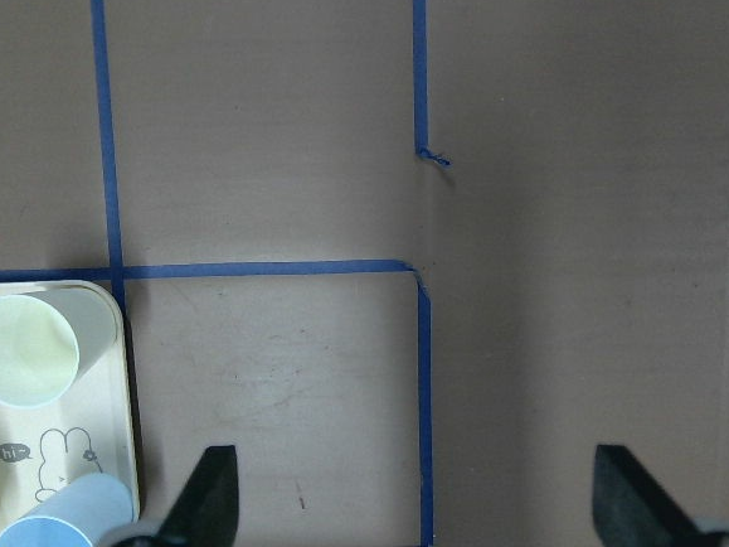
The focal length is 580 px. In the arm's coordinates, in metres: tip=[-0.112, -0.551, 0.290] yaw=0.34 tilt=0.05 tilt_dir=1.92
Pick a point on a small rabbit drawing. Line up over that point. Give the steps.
Small rabbit drawing: pixel (64, 453)
Where the gripper would land: (395, 295)
Error right in the image ~ -0.273 m
Error up in the image ~ -0.124 m
Image right, in the arm's axes = (cos(yaw), sin(yaw)) = (cos(0.34), sin(0.34)) = (0.943, 0.333)
Image up, in the arm's axes = (-sin(yaw), cos(yaw)) = (-0.333, 0.943)
Move = error right * image right + error up * image up = -0.273 * (0.943, 0.333) + (-0.124) * (-0.333, 0.943) = (-0.216, -0.208) m
Target = tip + move = (-0.112, -0.551) + (-0.216, -0.208) = (-0.328, -0.759) m
Length of the move = sqrt((-0.216)**2 + (-0.208)**2) = 0.300 m
Already lined up (within 0.02 m)? 0.300 >= 0.02, so no
